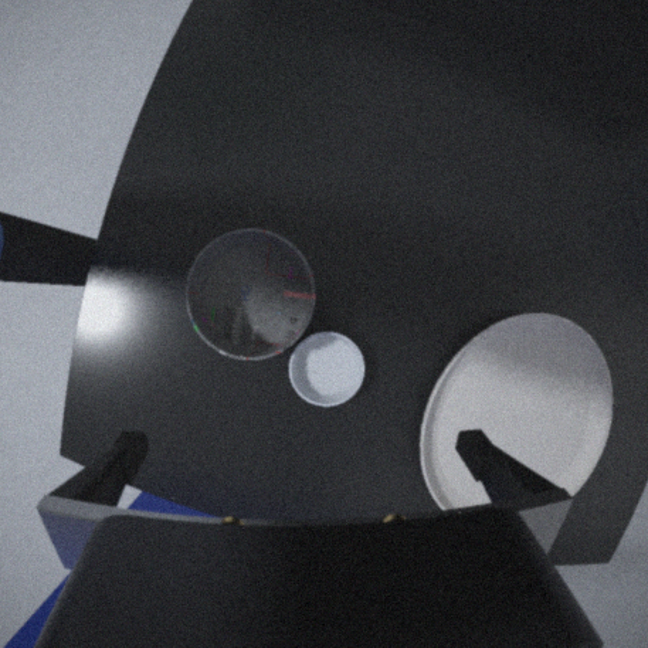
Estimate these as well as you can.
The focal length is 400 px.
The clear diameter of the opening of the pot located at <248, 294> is 10.7cm.
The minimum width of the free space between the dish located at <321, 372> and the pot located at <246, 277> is 0.6cm.
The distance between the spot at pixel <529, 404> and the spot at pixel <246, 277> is 33.5cm.
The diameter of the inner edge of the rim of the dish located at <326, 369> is 6.7cm.
